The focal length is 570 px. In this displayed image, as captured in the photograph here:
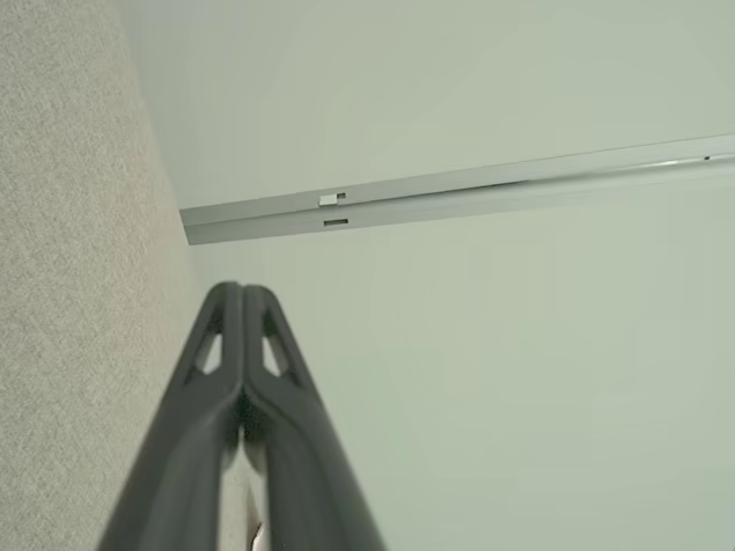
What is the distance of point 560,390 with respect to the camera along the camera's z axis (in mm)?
1020

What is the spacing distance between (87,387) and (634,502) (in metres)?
1.197

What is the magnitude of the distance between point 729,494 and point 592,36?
0.945 metres

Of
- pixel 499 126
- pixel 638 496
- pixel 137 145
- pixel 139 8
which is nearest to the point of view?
pixel 137 145

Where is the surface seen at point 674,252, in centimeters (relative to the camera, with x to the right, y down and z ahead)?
(41.1, -3.2, 89.4)

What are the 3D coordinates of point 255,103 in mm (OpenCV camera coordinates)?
(-135, -212, 681)

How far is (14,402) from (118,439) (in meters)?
0.087

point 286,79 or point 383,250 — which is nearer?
point 286,79

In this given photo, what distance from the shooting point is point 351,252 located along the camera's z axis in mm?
844

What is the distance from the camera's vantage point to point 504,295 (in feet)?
2.966

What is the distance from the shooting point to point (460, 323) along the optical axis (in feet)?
3.038

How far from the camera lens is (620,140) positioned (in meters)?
0.783

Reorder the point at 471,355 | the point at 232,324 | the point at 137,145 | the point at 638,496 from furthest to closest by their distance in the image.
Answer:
1. the point at 638,496
2. the point at 471,355
3. the point at 137,145
4. the point at 232,324

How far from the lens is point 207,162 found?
2.357 feet

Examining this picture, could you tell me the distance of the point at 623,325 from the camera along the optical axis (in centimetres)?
95.3

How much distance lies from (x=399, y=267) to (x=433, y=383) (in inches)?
9.33

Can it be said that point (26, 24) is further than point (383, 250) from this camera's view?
No

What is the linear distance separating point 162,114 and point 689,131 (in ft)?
2.139

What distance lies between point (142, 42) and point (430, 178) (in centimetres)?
39.3

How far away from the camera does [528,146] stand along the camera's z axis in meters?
0.754

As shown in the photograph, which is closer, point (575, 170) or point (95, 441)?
point (95, 441)

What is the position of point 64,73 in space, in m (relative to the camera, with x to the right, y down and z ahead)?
(-0.142, -0.097, 0.242)

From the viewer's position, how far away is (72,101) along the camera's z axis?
0.249 metres
